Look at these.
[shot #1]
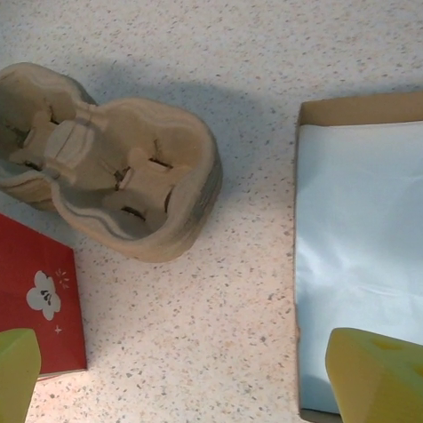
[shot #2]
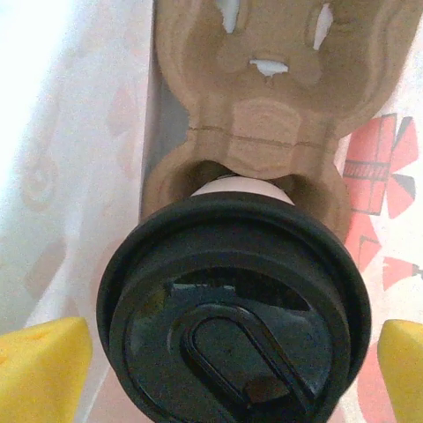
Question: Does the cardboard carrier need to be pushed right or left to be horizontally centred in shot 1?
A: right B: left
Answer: A

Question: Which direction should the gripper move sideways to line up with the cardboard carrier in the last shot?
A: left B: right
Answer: B

